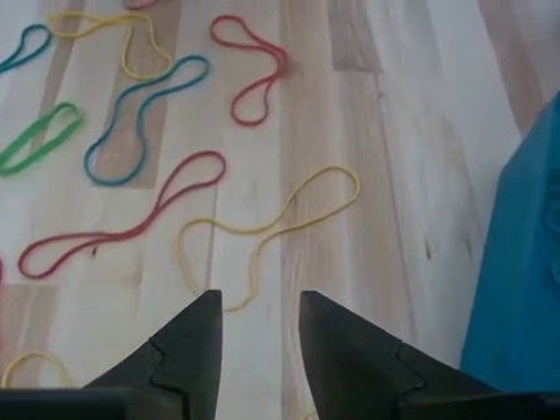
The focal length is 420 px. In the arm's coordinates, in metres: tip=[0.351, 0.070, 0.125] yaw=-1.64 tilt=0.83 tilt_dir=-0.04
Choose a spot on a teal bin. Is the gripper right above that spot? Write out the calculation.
Teal bin: pixel (550, 321)
Where the gripper would land: (246, 381)
Error right in the picture ≈ 0.179 m
Error up in the picture ≈ 0.032 m
Picture right, in the arm's axes = (cos(yaw), sin(yaw)) = (cos(-1.64), sin(-1.64)) = (-0.069, -0.998)
Picture up, in the arm's axes = (-sin(yaw), cos(yaw)) = (0.998, -0.069)
Move = error right × picture right + error up × picture up = 0.179 × (-0.069, -0.998) + 0.032 × (0.998, -0.069) = (0.020, -0.181) m
Target = tip + move = (0.351, 0.070) + (0.020, -0.181) = (0.371, -0.111) m
Distance to move = √(0.020² + (-0.181)²) = 0.182 m
Lined up (within 0.02 m)? 0.182 ≥ 0.02, so no
